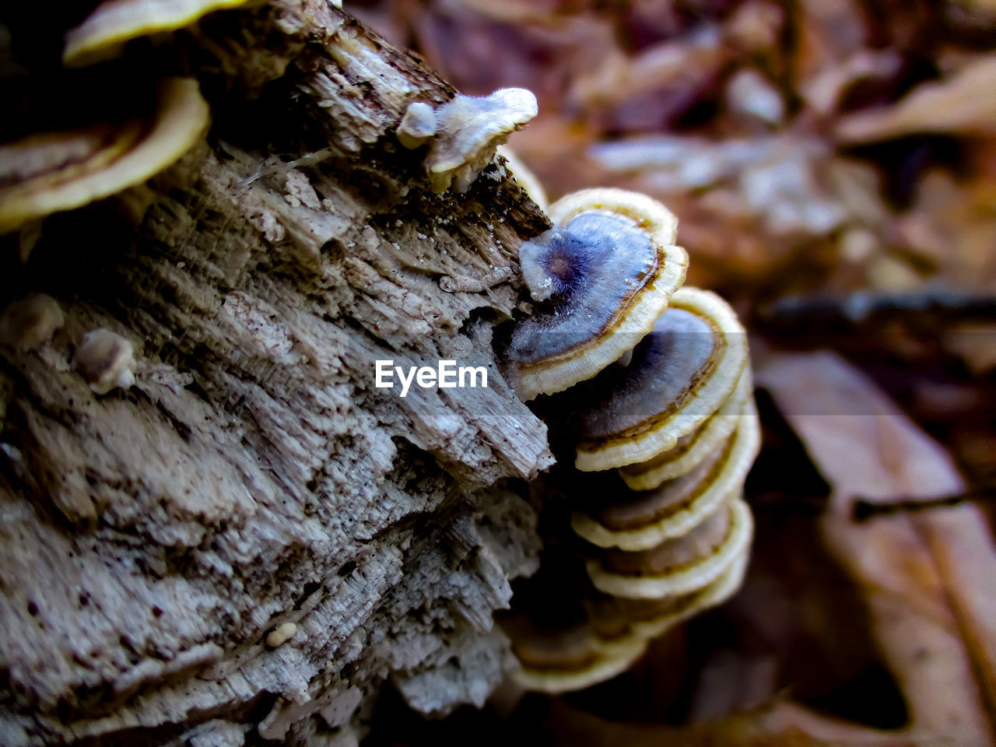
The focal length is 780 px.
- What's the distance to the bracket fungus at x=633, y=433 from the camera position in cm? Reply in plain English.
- Looks like 8.9 centimetres.
